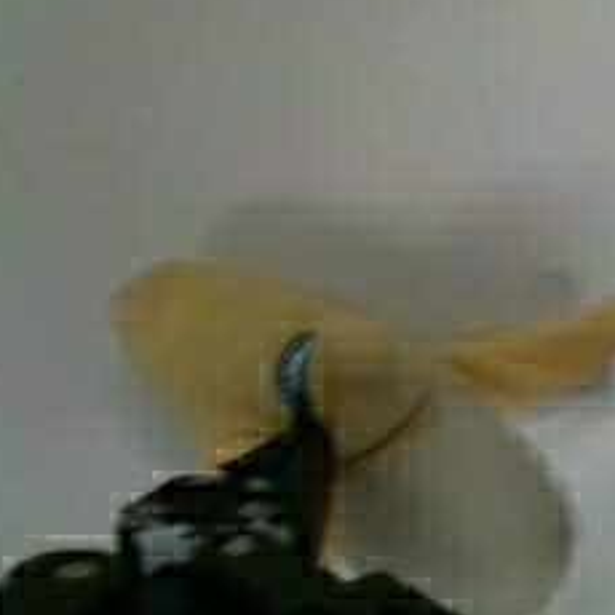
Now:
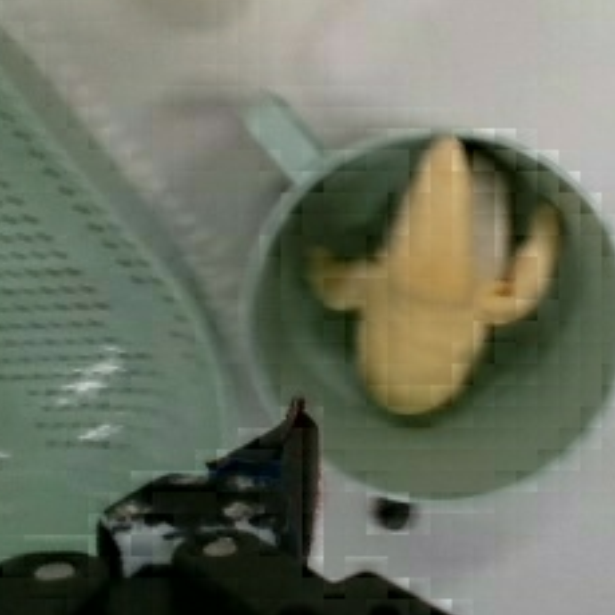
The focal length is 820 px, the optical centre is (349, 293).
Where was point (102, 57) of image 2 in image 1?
out of view
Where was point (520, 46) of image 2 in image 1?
out of view
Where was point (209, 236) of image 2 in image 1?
out of view
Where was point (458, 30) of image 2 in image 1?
out of view
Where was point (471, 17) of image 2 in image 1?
out of view
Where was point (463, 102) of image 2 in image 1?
out of view
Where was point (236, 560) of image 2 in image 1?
on the gripper
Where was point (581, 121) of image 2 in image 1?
out of view
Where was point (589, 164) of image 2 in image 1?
out of view
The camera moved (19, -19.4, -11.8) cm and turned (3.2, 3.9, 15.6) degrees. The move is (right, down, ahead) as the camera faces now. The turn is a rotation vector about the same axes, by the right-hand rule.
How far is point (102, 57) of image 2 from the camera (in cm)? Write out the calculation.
Match in image 1: out of view, so can't triangulate
Estimated depth ≈ 30.6 cm
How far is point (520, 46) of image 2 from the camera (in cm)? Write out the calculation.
Match in image 1: out of view, so can't triangulate
Estimated depth ≈ 31.8 cm
